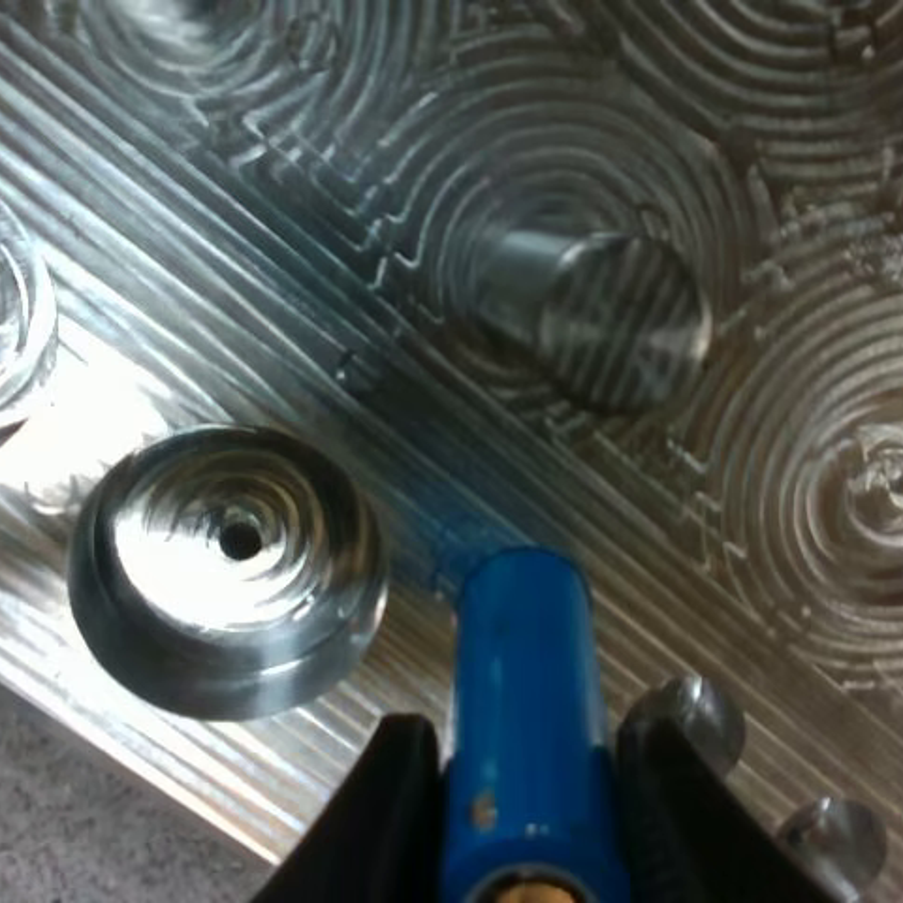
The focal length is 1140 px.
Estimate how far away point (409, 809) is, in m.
0.09
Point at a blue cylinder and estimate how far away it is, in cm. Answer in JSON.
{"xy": [531, 813], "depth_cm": 9.3}
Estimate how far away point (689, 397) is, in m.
0.15
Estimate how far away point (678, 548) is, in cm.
15.8
